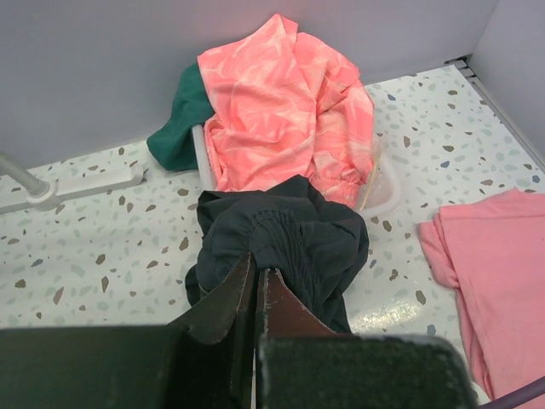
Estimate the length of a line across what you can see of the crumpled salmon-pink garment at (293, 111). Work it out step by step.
True span ≈ 25.1 cm
Endpoints: (215, 111), (372, 111)
Apparent span = 372 − 215 = 157 px
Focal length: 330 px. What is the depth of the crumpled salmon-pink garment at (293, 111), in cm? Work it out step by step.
Distance from the camera = focal length × true span / apparent span = 330 × 25.1 / 157 = 52.8 cm
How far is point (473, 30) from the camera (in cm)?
67.7
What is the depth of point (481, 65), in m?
0.710
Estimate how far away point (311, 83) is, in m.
0.542
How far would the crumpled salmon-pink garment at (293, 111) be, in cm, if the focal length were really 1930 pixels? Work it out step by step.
Distance from the camera = focal length × true span / apparent span = 1930 × 25.1 / 157 = 308.6 cm
